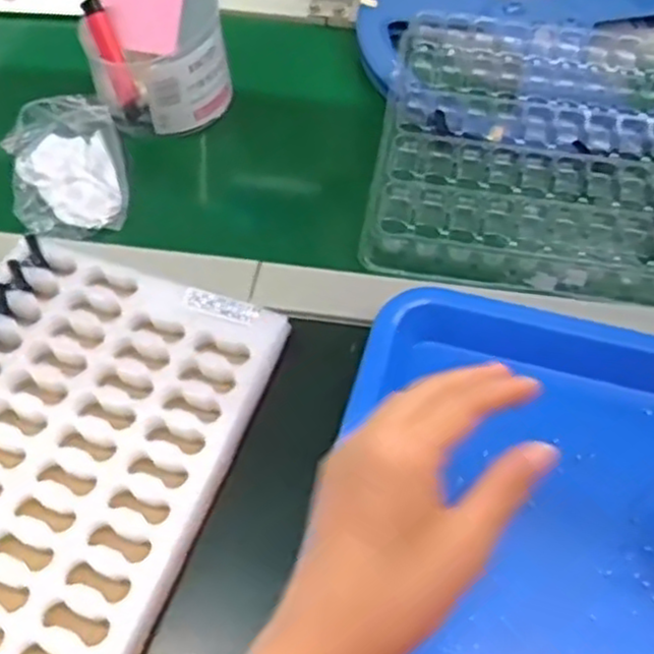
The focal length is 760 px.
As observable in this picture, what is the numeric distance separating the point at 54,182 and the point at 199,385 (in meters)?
0.213

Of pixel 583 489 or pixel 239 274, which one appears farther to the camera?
pixel 239 274

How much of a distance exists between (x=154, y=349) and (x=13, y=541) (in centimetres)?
12.6

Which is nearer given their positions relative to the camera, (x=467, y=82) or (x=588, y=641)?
(x=588, y=641)

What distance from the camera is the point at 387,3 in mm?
701

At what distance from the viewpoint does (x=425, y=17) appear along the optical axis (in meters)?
0.628

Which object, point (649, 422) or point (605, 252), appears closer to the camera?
point (649, 422)

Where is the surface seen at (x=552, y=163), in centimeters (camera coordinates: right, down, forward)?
(16.7, -12.1, 54.8)

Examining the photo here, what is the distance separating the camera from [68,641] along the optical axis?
378mm

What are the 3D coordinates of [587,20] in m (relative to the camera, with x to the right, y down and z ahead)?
(0.237, -0.279, 0.665)

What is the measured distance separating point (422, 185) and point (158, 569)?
30.9cm

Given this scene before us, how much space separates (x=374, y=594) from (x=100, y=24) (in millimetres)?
477

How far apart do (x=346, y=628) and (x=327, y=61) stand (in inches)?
23.95

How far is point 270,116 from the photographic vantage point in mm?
836

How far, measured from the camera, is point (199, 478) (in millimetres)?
420

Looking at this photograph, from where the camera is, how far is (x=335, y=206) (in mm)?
930

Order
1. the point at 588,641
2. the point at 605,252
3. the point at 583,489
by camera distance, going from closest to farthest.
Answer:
the point at 588,641
the point at 583,489
the point at 605,252

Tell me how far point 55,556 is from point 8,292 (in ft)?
0.562

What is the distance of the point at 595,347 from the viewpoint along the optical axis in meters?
0.459

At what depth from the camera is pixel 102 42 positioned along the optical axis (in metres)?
0.572

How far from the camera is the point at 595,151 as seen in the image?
0.554 metres

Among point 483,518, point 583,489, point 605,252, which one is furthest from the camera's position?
point 605,252

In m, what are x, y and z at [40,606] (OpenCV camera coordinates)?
(-0.138, 0.134, 0.389)
